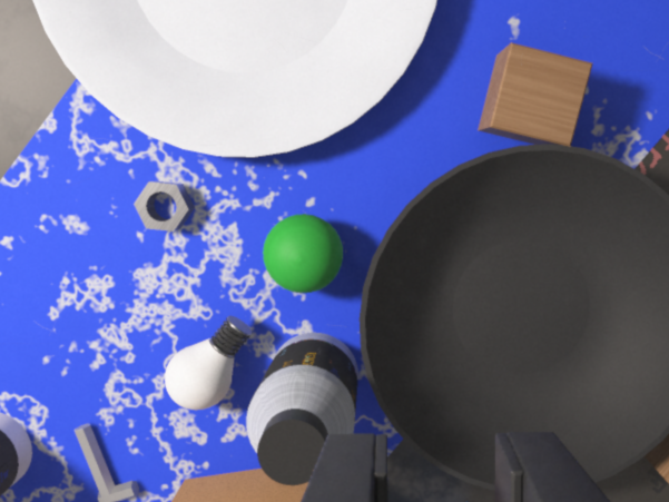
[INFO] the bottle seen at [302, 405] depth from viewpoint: 0.302 m
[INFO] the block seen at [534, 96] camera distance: 0.323 m
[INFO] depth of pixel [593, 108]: 0.362 m
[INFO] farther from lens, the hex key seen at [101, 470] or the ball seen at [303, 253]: The hex key
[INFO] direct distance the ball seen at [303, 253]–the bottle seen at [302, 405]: 0.079 m
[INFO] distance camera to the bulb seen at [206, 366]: 0.364 m
